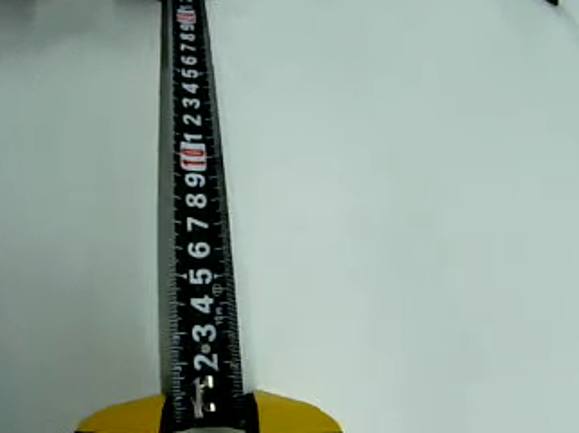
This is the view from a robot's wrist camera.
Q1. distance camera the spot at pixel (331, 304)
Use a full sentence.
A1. Judging by eye, the spot at pixel (331, 304) is 14.8 cm from the camera.

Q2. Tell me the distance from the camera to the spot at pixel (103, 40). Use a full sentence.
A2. The camera depth at the spot at pixel (103, 40) is 17.9 cm.

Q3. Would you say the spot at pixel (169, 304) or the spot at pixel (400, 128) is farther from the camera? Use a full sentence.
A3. Depth comparison of the spot at pixel (169, 304) and the spot at pixel (400, 128): the farther is the spot at pixel (400, 128).

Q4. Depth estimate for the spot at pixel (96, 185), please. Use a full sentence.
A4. The camera sees the spot at pixel (96, 185) at a depth of 14.7 cm.

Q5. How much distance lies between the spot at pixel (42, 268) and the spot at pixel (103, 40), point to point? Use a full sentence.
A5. The spot at pixel (103, 40) lies at a distance from the spot at pixel (42, 268) of about 13.3 cm.

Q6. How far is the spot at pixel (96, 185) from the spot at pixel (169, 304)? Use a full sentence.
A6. Measured in 3D, the distance from the spot at pixel (96, 185) to the spot at pixel (169, 304) is 6.8 cm.

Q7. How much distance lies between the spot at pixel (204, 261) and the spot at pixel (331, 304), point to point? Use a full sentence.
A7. The distance of the spot at pixel (204, 261) from the spot at pixel (331, 304) is about 5.5 cm.

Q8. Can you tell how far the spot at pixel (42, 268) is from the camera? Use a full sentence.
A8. The distance between the lens and the spot at pixel (42, 268) is 12.8 cm.

